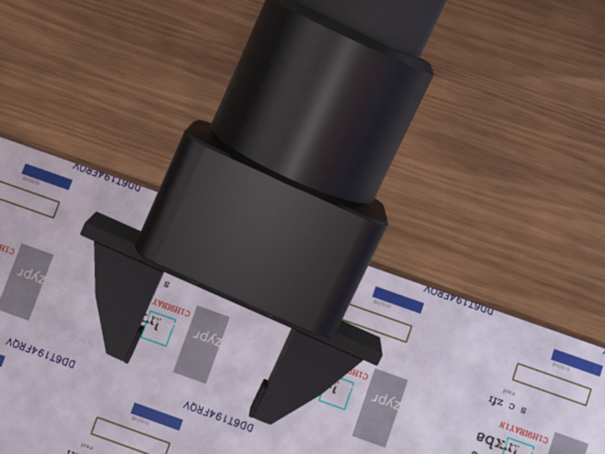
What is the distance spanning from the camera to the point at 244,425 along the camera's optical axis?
63.71 inches

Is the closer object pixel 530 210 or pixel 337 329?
pixel 337 329

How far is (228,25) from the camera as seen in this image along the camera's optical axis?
87.4cm

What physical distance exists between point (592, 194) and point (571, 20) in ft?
0.461

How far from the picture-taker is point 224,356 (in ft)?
5.348

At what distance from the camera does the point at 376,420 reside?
5.314ft

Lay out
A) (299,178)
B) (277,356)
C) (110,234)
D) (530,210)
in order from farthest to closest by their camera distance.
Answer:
(277,356) → (530,210) → (110,234) → (299,178)

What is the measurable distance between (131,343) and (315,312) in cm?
8.3

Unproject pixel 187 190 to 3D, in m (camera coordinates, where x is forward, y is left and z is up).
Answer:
(0.425, 0.044, 0.014)

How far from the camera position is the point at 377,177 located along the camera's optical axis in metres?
0.431

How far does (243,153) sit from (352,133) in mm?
42

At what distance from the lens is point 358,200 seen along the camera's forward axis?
0.427 metres

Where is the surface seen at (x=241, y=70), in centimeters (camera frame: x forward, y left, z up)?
(42.6, 2.4, 6.1)

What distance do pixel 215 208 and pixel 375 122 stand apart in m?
0.070

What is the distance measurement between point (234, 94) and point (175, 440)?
4.119ft

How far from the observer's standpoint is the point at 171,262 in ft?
1.414

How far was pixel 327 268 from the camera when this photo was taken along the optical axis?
1.411ft

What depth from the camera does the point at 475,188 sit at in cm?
85.9

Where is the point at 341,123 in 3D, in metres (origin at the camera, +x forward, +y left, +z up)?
(0.409, -0.014, 0.038)

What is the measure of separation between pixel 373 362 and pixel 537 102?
0.467m

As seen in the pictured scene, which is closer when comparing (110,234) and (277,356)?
(110,234)

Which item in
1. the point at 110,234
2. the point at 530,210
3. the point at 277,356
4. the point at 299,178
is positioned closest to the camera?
the point at 299,178

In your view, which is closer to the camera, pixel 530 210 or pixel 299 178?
pixel 299 178
